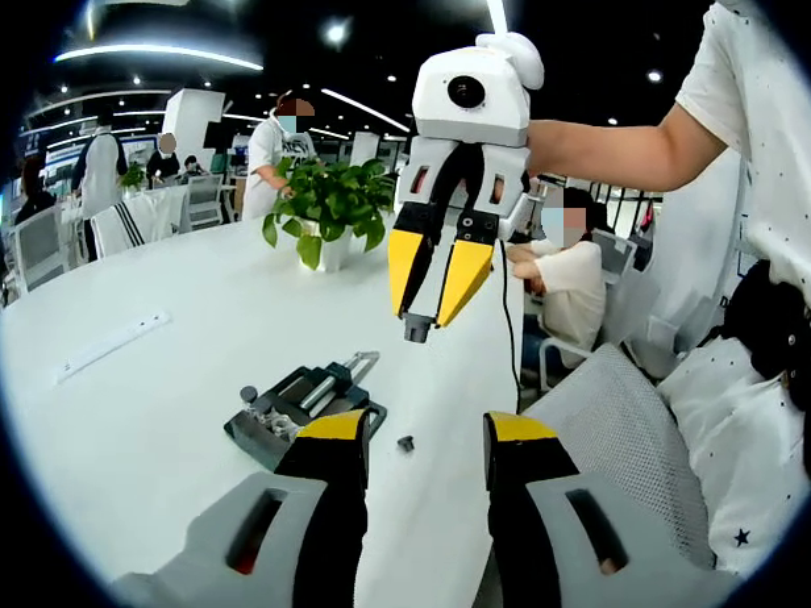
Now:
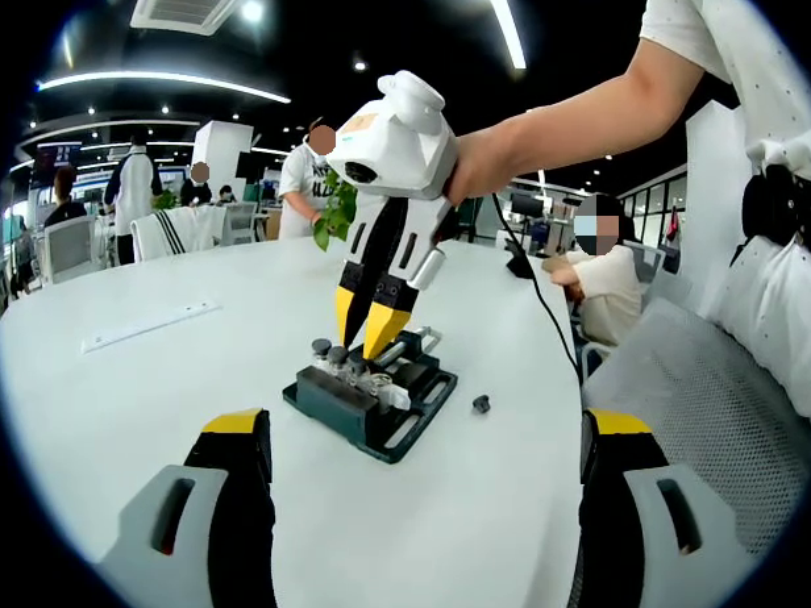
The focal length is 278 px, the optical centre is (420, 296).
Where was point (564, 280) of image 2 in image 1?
[525, 274]
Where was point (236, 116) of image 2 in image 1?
[208, 84]
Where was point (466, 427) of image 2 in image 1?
[390, 466]
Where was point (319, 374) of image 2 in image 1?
[249, 422]
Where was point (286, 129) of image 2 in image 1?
[258, 96]
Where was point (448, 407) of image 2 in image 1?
[374, 442]
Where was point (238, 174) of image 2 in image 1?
[206, 144]
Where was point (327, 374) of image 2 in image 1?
[256, 422]
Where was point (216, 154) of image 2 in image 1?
[185, 125]
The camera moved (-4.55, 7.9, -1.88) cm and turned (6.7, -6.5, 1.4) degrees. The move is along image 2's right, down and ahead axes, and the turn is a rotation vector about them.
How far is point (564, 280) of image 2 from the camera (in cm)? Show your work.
Match in image 1: (525, 274)
Lens distortion: too large to triangulate
Depth ≈ 95.6 cm
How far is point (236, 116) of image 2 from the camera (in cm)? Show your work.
Match in image 1: (208, 84)
Lens distortion: too large to triangulate
Depth ≈ 406.5 cm
